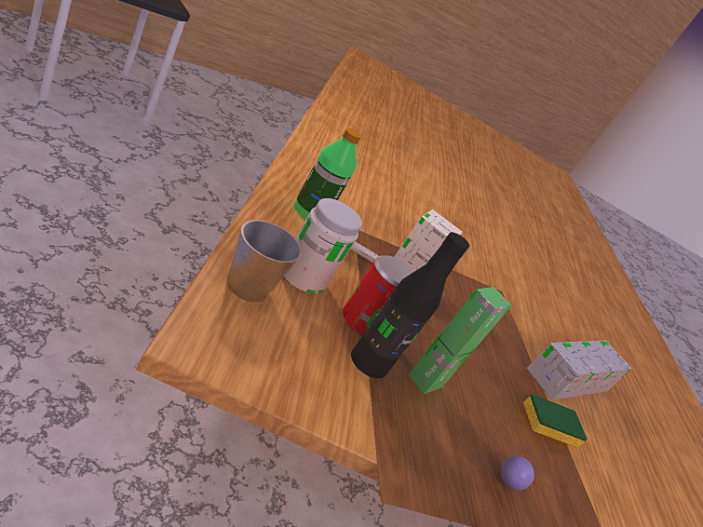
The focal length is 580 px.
The depth of the bottle seen at 329,173 is 1014 millimetres.
The spot at 337,151 sits 1005 millimetres from the camera.
Seen from the camera, the spot at 414,252 lies at a depth of 1033 millimetres.
The box seen at 459,339 has a depth from the camera of 788 millimetres.
The camera is separated from the spot at 425,258 by 1027 millimetres.
The bottle seen at 329,173 and the spot at 425,258 sit about 225 millimetres from each other.
The distance from the camera to the spot at 350,261 is 1025 millimetres.
Straight-line distance, the spot at 474,358 to the spot at 526,341: 193 millimetres.
